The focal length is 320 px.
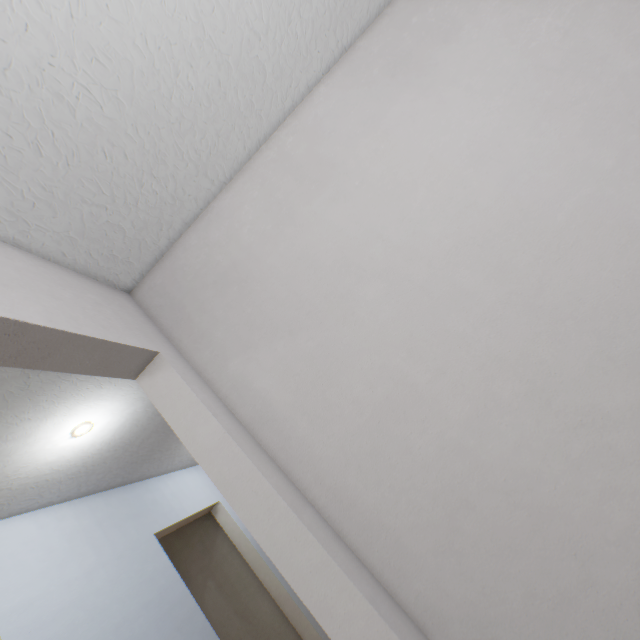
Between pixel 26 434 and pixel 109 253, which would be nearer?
pixel 109 253

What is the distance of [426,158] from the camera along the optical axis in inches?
44.3

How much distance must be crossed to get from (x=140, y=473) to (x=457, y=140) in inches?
109

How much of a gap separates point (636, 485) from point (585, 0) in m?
1.57

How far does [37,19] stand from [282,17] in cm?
71

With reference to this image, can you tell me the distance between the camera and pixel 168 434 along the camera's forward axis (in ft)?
7.45

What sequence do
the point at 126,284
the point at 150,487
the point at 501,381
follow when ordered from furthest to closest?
the point at 150,487 > the point at 126,284 > the point at 501,381

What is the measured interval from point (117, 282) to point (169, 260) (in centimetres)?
21

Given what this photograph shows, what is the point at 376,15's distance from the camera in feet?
4.40

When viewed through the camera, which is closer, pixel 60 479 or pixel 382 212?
pixel 382 212

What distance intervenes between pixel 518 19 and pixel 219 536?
3.87 metres

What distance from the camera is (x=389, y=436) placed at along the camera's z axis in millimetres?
925

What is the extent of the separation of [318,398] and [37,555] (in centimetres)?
173

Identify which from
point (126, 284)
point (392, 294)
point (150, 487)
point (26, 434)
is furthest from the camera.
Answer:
point (150, 487)

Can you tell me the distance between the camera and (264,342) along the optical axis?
1.10 meters

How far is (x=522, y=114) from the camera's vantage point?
1.08 metres

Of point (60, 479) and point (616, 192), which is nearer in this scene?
point (616, 192)

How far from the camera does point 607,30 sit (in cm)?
108

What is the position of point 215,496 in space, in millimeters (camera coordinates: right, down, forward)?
(-938, 1584, 2871)

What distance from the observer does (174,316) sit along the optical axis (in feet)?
4.01

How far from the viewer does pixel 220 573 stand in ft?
9.20

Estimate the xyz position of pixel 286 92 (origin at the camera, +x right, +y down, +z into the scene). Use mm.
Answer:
(-131, -892, 1255)

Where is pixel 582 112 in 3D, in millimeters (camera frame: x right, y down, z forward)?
(842, -666, 1026)
